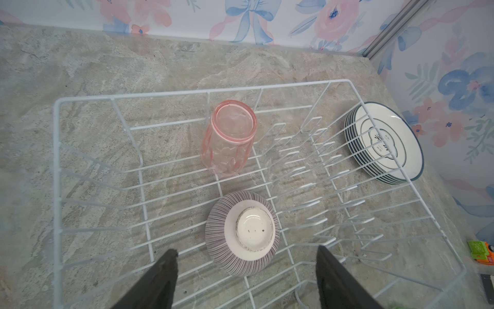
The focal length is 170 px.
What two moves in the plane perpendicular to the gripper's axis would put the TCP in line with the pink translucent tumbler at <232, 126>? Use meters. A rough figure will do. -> left 0.01 / up 0.02
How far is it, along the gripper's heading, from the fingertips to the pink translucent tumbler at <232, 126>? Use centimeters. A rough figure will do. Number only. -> 16
